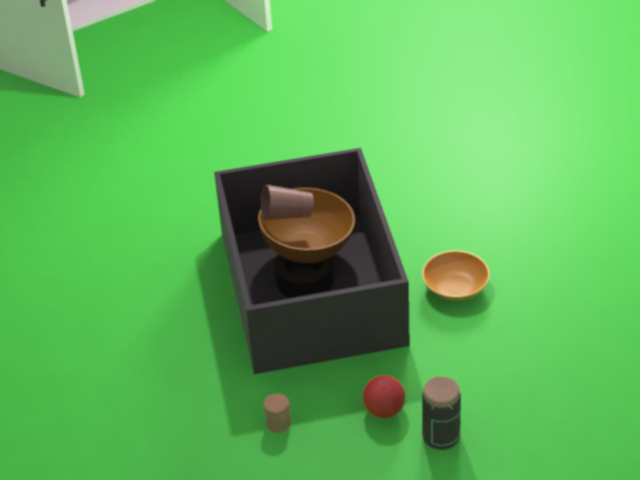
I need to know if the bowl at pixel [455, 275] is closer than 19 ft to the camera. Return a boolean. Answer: True
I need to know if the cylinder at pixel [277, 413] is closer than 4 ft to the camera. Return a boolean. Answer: False
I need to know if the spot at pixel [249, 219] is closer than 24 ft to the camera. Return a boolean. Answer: True
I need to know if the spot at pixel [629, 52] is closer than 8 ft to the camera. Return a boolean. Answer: False
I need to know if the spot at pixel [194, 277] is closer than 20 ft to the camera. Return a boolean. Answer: True
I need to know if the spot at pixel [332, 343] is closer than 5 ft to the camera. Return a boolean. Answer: False
